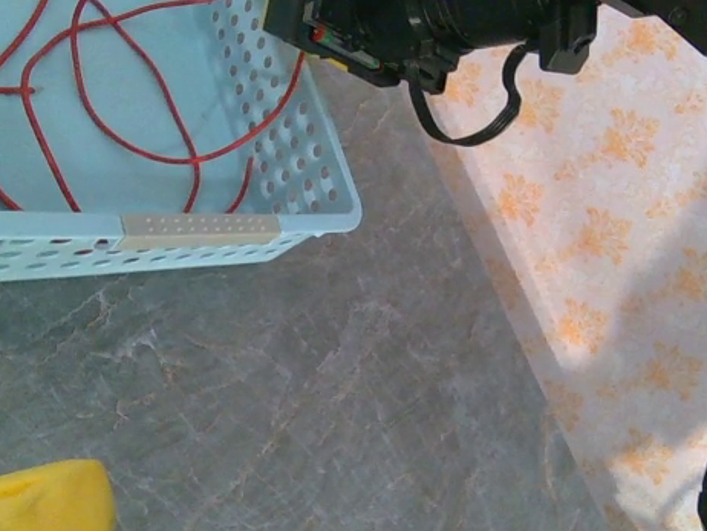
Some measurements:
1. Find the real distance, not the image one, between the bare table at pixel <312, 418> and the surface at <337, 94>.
about 28.8 cm
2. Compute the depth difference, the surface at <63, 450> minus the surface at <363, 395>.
about -13.1 cm
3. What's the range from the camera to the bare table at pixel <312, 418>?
about 37.4 cm
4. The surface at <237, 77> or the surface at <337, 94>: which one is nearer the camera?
the surface at <237, 77>
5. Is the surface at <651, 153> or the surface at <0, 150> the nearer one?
the surface at <0, 150>
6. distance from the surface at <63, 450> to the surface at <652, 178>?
about 49.5 cm
